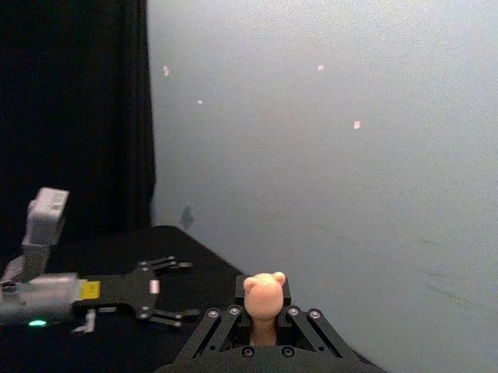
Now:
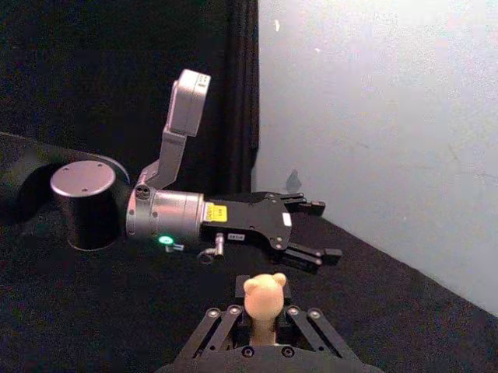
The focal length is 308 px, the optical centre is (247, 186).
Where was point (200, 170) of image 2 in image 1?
[96, 205]
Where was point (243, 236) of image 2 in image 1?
[113, 308]
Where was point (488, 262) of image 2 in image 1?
[322, 292]
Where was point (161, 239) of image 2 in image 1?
[32, 323]
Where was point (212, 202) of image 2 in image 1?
[86, 278]
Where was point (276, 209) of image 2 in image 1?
[146, 277]
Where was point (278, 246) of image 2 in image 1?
[143, 315]
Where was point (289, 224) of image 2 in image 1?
[155, 291]
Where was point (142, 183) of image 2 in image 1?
[8, 279]
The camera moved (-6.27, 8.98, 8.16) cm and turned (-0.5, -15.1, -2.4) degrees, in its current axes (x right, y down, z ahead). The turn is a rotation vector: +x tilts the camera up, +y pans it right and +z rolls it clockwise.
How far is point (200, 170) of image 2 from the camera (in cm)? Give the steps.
In image 1: (96, 205)
Lens distortion: small
Corrected for the turn = (96, 205) rotated by (0.5, 15.1, 2.4) degrees = (187, 197)
Shift in y = 197 - 170 = 27 px
Pixels from centre = 197 - 186 = 11 px
Depth = (focal length · move down - pixels from centre · move ahead) / shift = (308 · 8.98 - 11 · 8.16) / 27 = (2765.84 - 89.76) / 27 = 2676.08 / 27 = 99.1 cm
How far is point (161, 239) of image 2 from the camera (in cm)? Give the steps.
In image 1: (32, 323)
Lens distortion: small
Corrected for the turn = (32, 323) rotated by (0.5, 15.1, 2.4) degrees = (132, 296)
Shift in y = 296 - 239 = 57 px
Pixels from centre = 296 - 186 = 110 px
Depth = (focal length · move down - pixels from centre · move ahead) / shift = (308 · 8.98 - 110 · 8.16) / 57 = (2765.84 - 897.6) / 57 = 1868.24 / 57 = 32.8 cm
